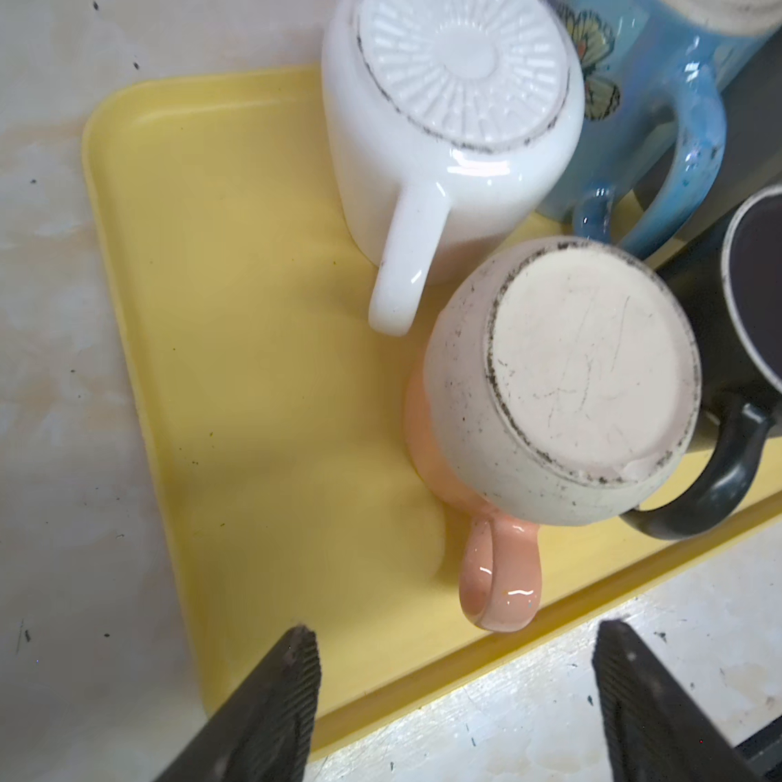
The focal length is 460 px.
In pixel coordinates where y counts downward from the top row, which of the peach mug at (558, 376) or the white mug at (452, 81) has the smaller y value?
the white mug

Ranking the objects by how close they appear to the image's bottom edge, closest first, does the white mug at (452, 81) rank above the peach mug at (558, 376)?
no

